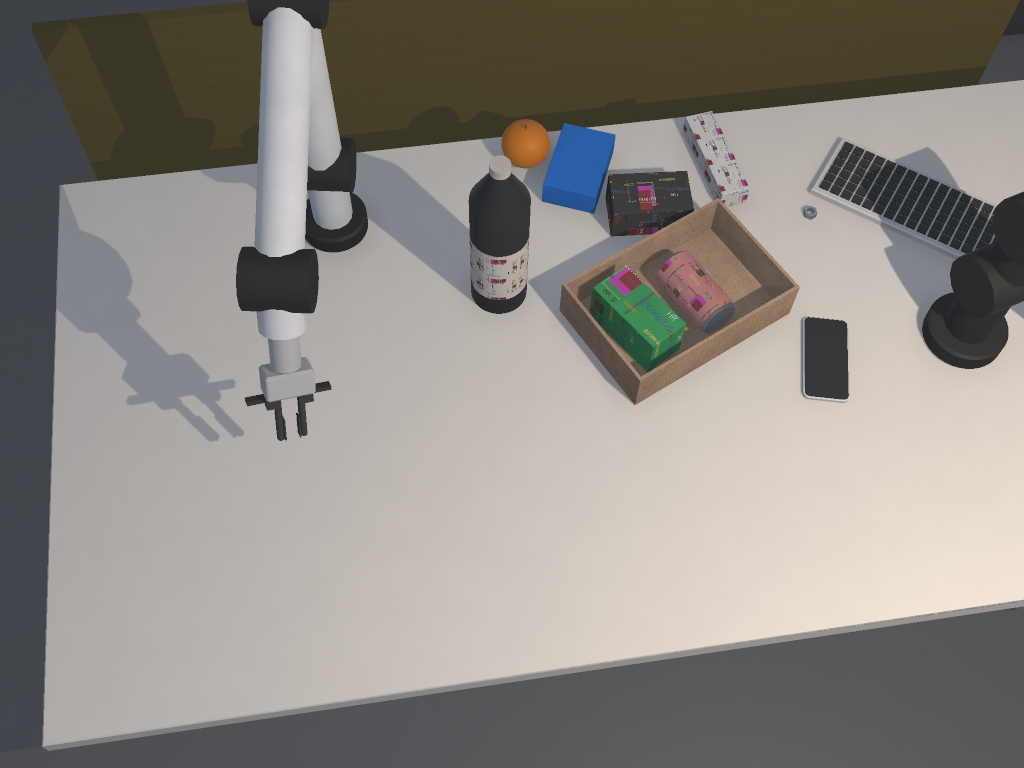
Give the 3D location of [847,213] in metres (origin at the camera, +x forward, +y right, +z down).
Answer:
(2.005, 0.552, -0.281)

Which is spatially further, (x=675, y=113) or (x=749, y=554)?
(x=675, y=113)

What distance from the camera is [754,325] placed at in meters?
1.86

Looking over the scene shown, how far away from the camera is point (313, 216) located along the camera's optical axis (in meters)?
1.94

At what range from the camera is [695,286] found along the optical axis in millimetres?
1850

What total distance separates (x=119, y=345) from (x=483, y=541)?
0.64m

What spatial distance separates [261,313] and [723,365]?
720mm

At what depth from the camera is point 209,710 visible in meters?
1.60

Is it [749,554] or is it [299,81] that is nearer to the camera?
[299,81]

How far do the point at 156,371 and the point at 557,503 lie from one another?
0.64 meters

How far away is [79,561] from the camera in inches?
66.71

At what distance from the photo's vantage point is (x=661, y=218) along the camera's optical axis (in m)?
1.94

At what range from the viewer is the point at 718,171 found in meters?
1.99

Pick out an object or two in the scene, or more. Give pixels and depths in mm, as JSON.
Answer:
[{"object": "box", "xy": [636, 318], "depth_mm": 1806}]

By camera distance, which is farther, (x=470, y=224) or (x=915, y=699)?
(x=915, y=699)

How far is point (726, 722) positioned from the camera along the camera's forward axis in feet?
8.14

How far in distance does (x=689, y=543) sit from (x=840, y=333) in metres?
0.43

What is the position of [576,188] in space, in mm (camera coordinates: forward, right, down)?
(1963, 104, -315)
